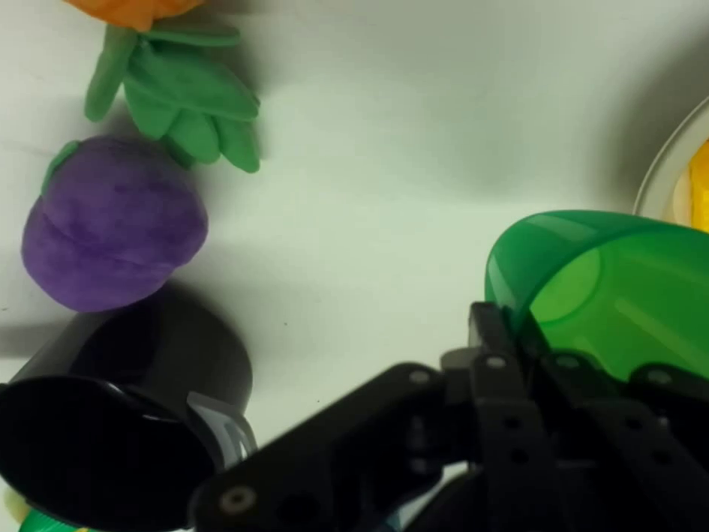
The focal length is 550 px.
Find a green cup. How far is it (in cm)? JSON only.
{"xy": [639, 291], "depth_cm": 20.0}
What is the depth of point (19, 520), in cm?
34.9
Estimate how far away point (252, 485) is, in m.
0.089
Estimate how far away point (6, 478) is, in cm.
27.6
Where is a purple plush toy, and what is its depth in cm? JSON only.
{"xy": [115, 229], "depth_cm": 22.7}
